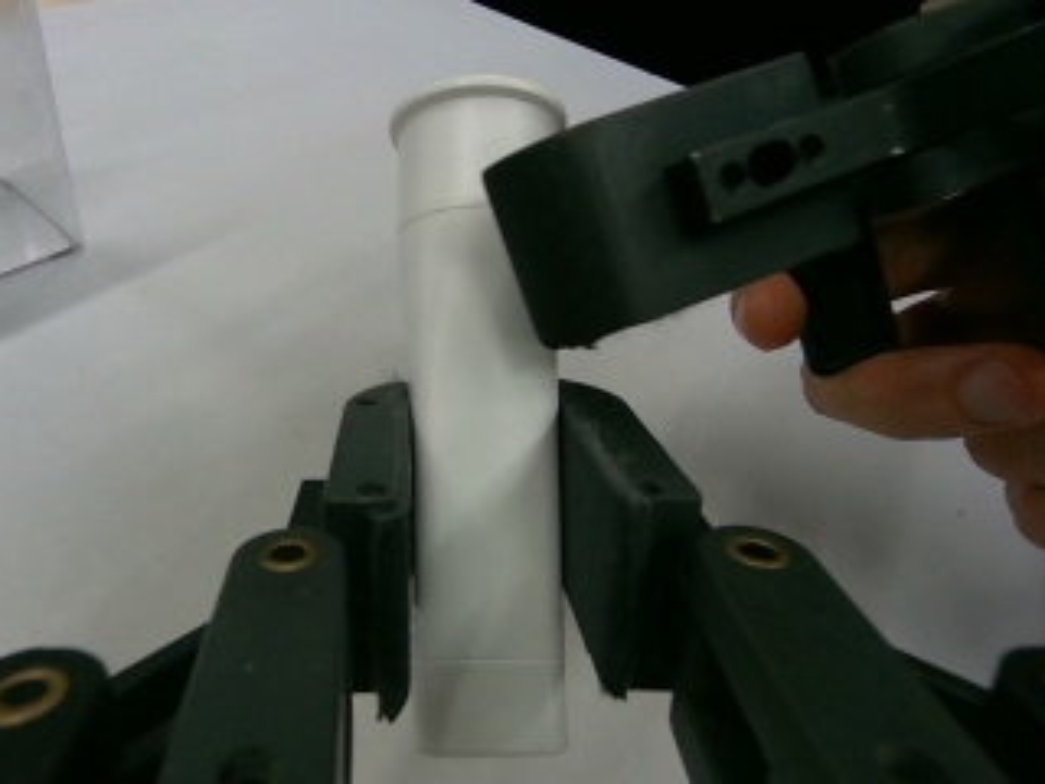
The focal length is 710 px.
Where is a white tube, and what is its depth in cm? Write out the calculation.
Location: (481, 374)
Edges: (413, 414), (553, 414)
Apparent size = 553 - 413 = 140 px
Actual size ~ 1.7 cm
Distance = focal length * actual size / apparent size = 710 * 1.7 / 140 = 8.6 cm
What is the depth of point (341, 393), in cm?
20.8
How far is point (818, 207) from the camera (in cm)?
8.4
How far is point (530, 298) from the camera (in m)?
0.076
